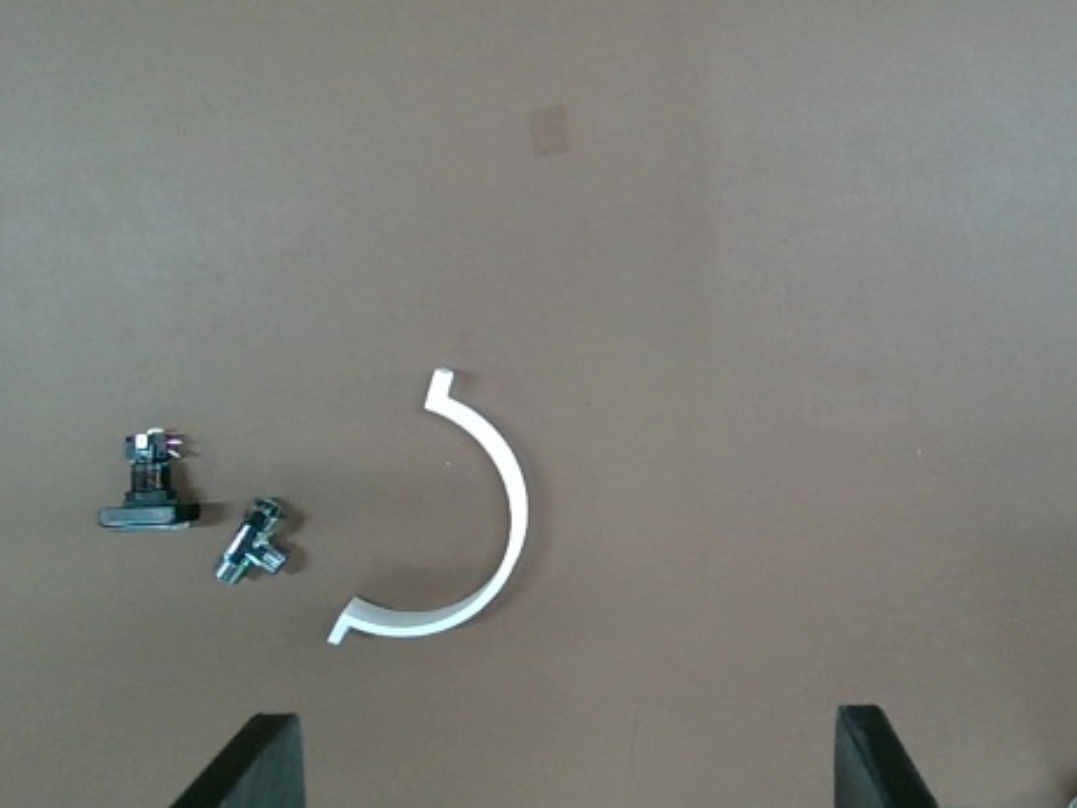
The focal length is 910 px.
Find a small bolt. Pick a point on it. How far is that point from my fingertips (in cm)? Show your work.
Where the fingertips would meet: at (574, 730), depth ~ 16.4 cm
Small bolt: at (255, 545), depth ~ 59.7 cm
Forward = object depth - fingertip depth = 59.7 - 16.4 = 43.3 cm
Right of the fingertips ~ -23.8 cm
Down from the fingertips ~ 4.2 cm
Straight-line distance = sqrt(forward**2 + right**2 + down**2) = sqrt(43.3**2 + (-23.8)**2 + 4.2**2) = 49.6 cm
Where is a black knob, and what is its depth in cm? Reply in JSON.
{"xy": [155, 482], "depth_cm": 59.7}
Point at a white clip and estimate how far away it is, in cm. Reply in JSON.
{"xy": [517, 503], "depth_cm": 59.3}
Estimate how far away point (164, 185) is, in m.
0.587
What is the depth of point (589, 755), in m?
0.619
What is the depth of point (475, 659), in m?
0.614
